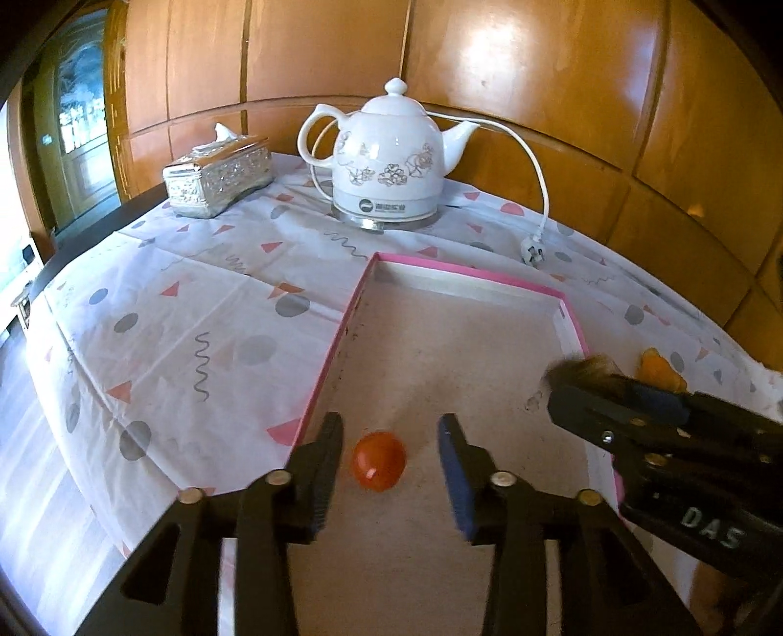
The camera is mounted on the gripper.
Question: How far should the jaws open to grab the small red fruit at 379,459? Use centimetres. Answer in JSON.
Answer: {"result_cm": 2.5}

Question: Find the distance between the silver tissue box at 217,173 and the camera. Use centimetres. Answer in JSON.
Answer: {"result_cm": 34.4}

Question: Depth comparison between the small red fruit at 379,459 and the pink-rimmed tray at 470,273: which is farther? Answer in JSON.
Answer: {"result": "pink-rimmed tray"}

